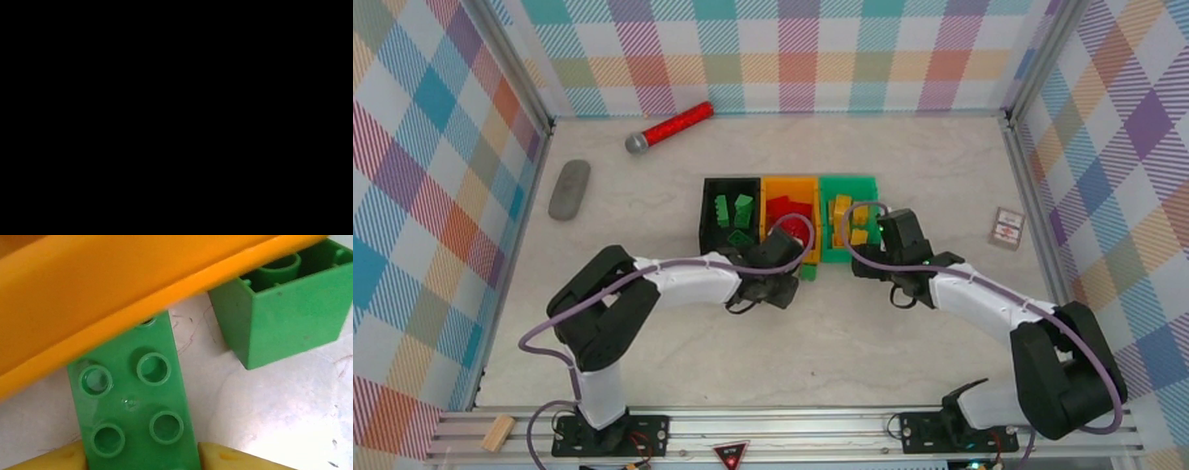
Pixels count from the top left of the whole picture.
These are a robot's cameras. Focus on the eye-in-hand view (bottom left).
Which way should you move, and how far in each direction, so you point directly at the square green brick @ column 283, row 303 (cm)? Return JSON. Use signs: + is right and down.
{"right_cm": 4, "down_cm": -5}
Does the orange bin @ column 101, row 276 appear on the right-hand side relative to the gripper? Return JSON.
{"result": false}
